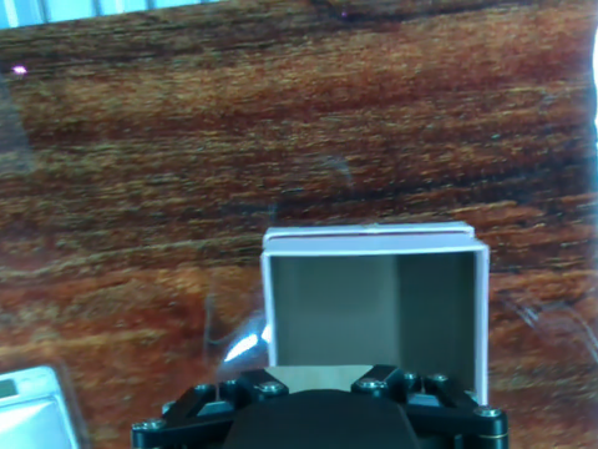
distance camera the surface at column 389, row 35 Answer: 16.6 inches
Estimate depth: the surface at column 354, row 90. Answer: 16.9 inches
From the camera, how far is the surface at column 370, row 223? Answer: 17.4 inches
What distance is the surface at column 464, row 77 from the camera at? Answer: 16.7 inches
